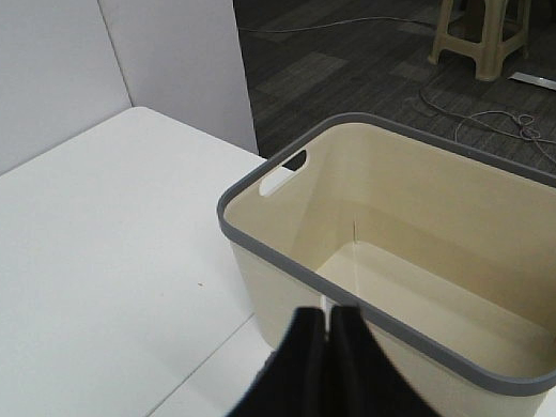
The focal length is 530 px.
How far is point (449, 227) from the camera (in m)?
0.67
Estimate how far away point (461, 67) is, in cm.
278.2
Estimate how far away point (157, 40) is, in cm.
118.3
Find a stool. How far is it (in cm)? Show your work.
Position in the image: (485, 21)
Opposite edges: (439, 12), (528, 32)
Size in the image = sqrt((528 - 439)^2 + (32 - 12)^2) = 91 px
Physical size ≈ 47.9 cm
Distance from the camera = focal length * physical size / size in the image = 530 * 47.9 / 91 = 279.0 cm
